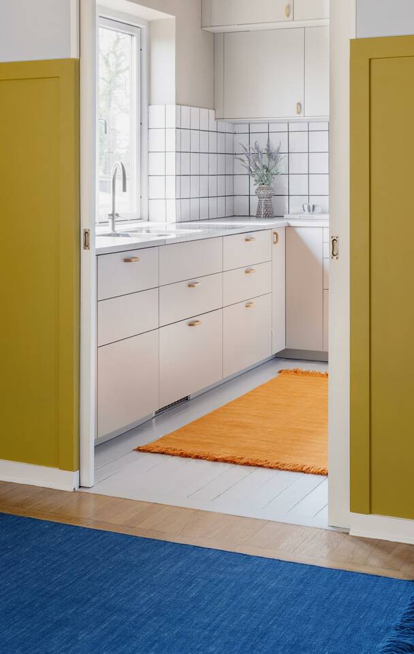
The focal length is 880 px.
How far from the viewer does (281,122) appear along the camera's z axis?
6176 millimetres

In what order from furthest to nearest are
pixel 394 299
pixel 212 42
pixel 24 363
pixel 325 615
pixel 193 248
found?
1. pixel 212 42
2. pixel 193 248
3. pixel 24 363
4. pixel 394 299
5. pixel 325 615

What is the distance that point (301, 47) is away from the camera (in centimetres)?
570

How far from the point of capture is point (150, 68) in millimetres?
5320

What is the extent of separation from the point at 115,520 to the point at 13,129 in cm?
153

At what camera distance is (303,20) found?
550cm

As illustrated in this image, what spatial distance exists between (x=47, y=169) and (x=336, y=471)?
1547 mm

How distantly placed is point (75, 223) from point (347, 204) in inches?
40.9

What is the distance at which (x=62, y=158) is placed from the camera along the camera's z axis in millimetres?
3283

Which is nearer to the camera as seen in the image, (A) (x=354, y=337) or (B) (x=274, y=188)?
(A) (x=354, y=337)

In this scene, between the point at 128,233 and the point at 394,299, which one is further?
the point at 128,233

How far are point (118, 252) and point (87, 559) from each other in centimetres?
147

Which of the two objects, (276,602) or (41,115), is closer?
(276,602)

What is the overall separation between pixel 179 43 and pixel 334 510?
11.0 feet

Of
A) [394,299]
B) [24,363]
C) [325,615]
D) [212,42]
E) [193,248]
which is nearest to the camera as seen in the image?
[325,615]

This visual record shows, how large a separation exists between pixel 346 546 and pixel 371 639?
24.0 inches

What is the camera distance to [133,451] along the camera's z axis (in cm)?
389

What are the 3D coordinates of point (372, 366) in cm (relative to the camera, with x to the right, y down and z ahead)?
(54, 13, 288)

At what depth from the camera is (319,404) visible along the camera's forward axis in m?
4.73

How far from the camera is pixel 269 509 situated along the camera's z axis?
10.5ft

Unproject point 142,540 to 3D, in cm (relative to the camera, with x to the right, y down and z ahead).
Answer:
(-21, 70, 290)

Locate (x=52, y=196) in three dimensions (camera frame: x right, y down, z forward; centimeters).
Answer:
(-58, -49, 333)

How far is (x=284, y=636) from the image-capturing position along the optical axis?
7.40 feet
